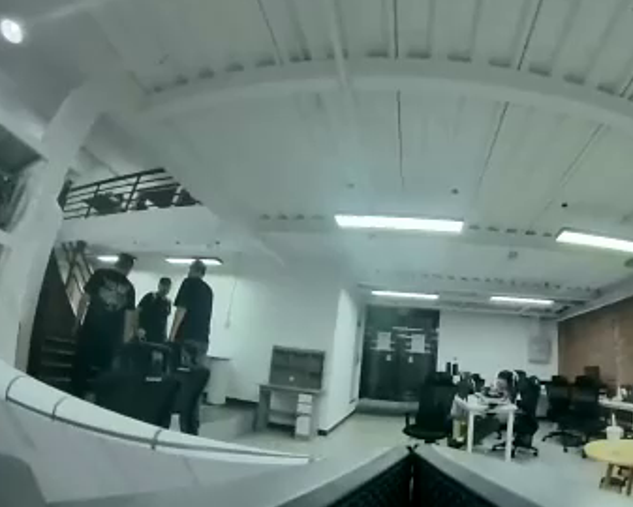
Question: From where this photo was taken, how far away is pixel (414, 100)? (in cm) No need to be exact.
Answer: 176

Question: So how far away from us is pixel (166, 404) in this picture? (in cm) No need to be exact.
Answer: 144

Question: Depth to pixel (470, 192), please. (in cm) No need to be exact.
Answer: 244

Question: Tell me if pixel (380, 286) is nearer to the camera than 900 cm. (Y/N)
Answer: Y

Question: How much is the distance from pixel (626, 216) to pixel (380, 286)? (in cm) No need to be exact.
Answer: 388

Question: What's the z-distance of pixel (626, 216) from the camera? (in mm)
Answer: 1825

